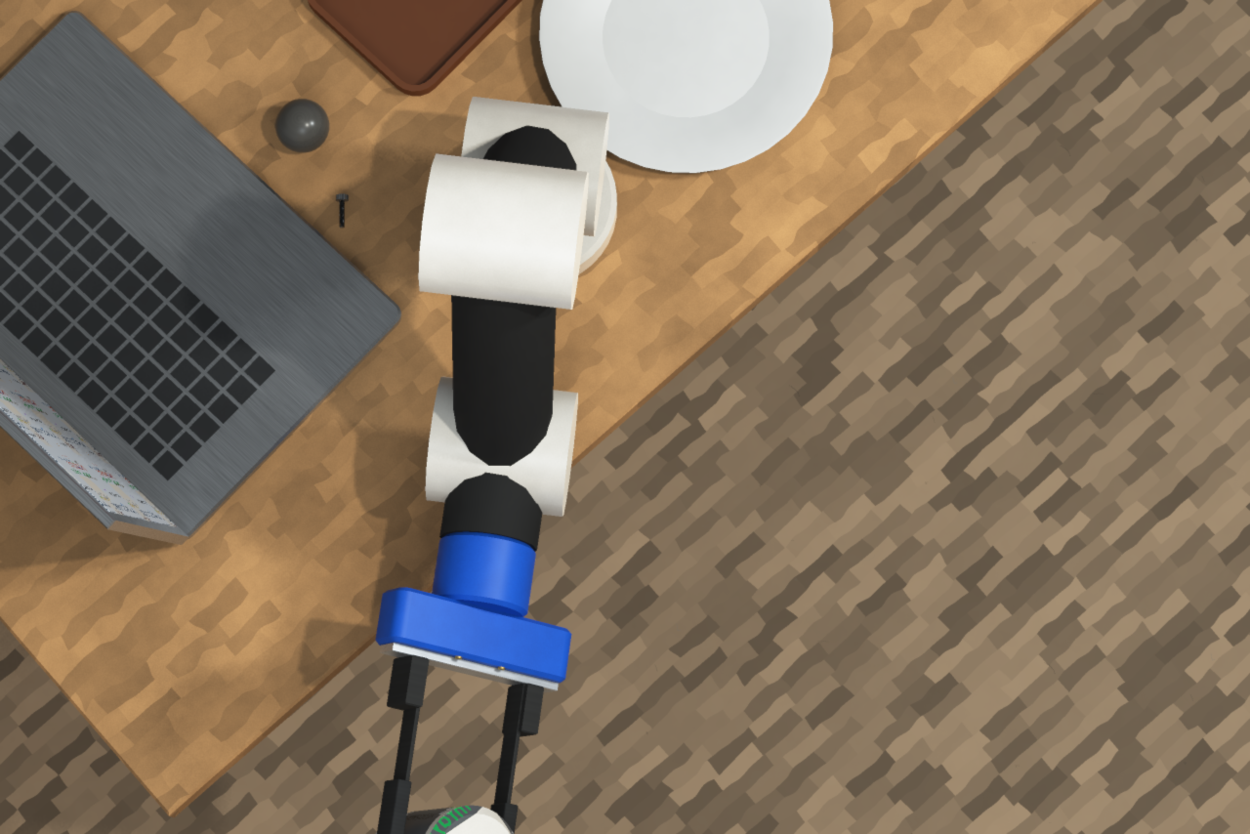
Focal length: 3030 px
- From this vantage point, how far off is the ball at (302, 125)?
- Roughly 2.20 metres
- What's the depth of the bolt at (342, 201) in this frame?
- Roughly 2.23 metres
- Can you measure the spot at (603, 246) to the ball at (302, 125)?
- Roughly 0.24 metres
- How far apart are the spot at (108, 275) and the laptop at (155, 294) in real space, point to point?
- Roughly 0.04 metres
